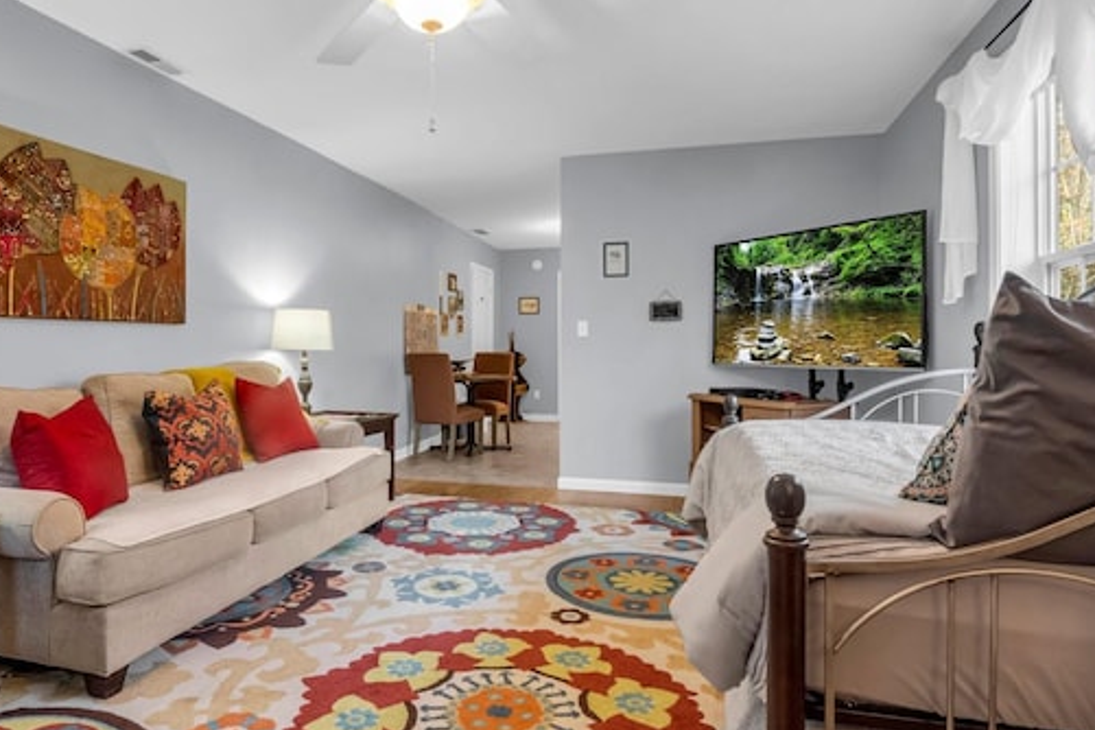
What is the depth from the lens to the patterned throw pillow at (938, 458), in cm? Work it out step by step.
Opposite edges: (966, 399), (907, 499)
Actual span across the line of sight ≈ 23.1 cm
Span in the image = √((966 - 907)² + (499 - 399)²) = 116 px
Focal length ≈ 650 px
Distance = focal length · actual span / span in the image = 650 · 23.1 / 116 = 129.4 cm
